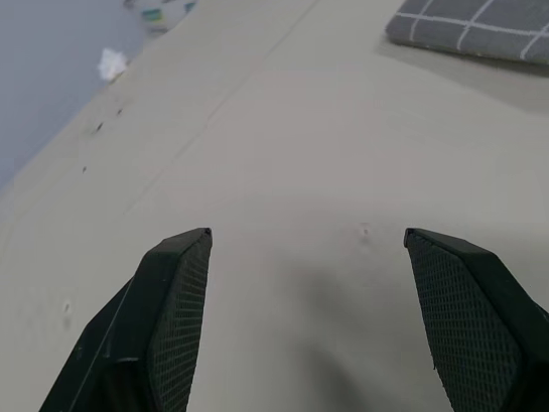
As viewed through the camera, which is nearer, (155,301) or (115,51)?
(155,301)

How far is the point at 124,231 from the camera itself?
280 millimetres

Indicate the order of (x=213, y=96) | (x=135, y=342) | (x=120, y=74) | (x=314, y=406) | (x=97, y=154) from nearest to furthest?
(x=135, y=342), (x=314, y=406), (x=213, y=96), (x=97, y=154), (x=120, y=74)

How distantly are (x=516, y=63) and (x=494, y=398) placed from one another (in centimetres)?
16.9

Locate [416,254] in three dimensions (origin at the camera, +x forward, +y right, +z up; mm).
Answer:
(101, 36, -12)

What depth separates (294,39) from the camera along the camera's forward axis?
308 mm

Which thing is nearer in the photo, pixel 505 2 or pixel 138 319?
pixel 138 319

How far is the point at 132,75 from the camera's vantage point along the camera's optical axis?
532 mm

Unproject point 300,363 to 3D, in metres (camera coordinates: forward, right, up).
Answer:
(0.138, 0.009, -0.055)

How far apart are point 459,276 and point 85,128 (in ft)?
1.76

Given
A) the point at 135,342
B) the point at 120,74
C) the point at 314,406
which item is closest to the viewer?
the point at 135,342

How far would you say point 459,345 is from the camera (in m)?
0.07

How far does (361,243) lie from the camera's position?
0.16 m

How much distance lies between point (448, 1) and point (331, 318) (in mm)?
171

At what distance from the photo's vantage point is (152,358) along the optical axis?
0.06 m

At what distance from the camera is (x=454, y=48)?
0.658 feet

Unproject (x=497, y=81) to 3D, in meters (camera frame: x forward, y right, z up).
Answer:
(0.181, 0.101, 0.057)

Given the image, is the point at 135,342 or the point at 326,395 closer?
the point at 135,342

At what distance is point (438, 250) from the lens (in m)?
0.09

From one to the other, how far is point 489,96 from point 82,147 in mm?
438

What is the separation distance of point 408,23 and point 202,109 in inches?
6.70

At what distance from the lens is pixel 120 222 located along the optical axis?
292 millimetres
